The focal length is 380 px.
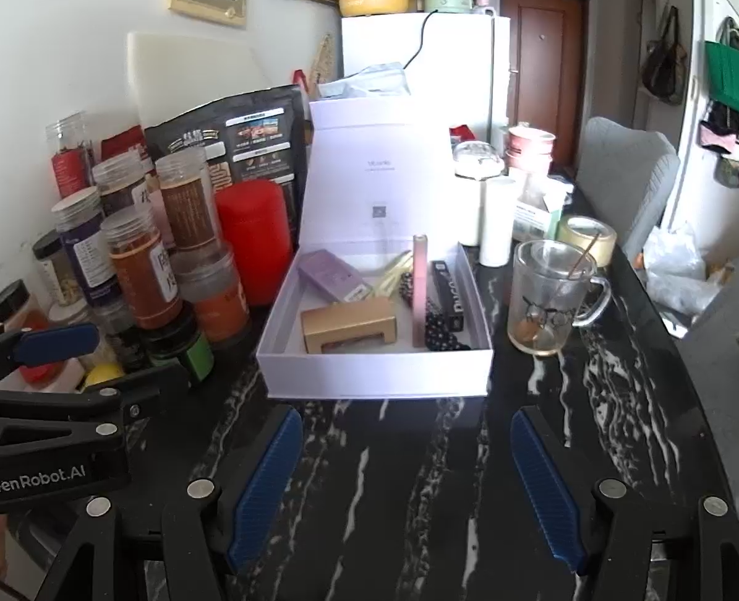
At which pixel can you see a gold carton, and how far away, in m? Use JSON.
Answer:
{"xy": [347, 324], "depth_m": 0.400}

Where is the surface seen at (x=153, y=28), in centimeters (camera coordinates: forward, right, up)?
(41.5, -35.5, 42.7)

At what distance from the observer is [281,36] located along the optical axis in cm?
79.4

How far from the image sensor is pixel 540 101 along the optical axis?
3.264 m

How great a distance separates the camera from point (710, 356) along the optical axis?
1.400ft

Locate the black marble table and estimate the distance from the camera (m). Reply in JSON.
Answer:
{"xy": [415, 506], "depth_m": 0.271}

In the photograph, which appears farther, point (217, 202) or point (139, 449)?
point (217, 202)

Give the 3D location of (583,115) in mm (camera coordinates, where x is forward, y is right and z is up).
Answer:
(3034, 2079, 1876)

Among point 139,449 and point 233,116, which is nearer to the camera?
point 139,449

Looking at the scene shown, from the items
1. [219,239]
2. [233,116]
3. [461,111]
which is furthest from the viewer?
[461,111]

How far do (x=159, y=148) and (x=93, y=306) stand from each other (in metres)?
0.250

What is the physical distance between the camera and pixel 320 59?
70.2cm

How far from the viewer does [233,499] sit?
0.076 metres

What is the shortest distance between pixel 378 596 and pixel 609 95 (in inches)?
145.81

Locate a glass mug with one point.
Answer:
(551, 299)

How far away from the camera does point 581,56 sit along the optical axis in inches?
111.18

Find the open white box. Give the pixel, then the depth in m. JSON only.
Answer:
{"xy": [378, 376], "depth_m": 0.350}

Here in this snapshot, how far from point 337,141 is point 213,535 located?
599mm

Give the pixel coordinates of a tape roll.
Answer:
(587, 238)

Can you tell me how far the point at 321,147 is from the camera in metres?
0.579

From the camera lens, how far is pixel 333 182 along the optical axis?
0.551 m

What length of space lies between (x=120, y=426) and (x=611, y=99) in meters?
3.702
